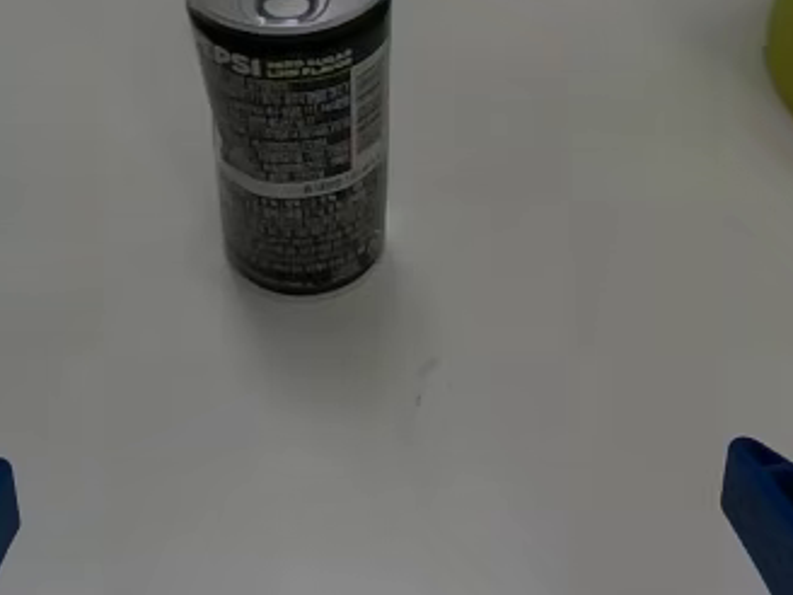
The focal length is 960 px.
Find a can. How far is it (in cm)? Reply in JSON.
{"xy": [291, 37], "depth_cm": 21.9}
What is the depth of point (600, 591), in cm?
23.1
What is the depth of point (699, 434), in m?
0.263
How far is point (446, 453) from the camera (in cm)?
25.5
